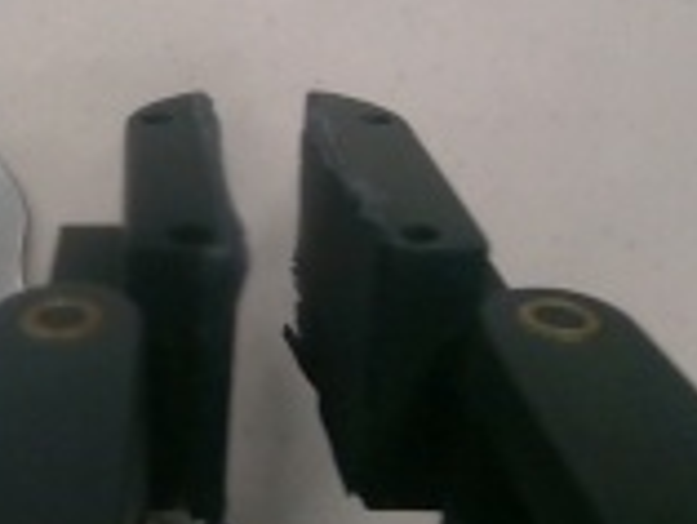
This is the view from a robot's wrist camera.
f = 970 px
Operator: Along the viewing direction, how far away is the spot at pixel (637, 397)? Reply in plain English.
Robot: About 7.1 cm.
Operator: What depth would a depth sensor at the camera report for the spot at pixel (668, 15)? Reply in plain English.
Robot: Close to 14.3 cm.
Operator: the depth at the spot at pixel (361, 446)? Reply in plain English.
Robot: The spot at pixel (361, 446) sits about 8.4 cm away.
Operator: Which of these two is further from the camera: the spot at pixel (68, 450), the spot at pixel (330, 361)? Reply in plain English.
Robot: the spot at pixel (330, 361)
